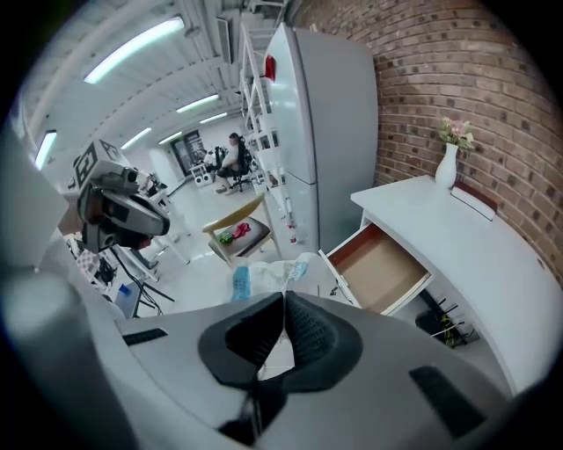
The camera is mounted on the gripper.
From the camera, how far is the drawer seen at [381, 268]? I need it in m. Roughly 0.469 m.
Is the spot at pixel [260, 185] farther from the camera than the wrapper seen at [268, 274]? yes
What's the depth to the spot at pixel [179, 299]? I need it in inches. The spot at pixel [179, 299] sits about 40.6 in away.
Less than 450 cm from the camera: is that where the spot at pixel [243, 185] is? yes
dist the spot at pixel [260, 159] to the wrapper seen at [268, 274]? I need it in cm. Roughly 162.1 cm in a straight line.
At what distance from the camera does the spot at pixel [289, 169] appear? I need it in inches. 39.9 in from the camera.
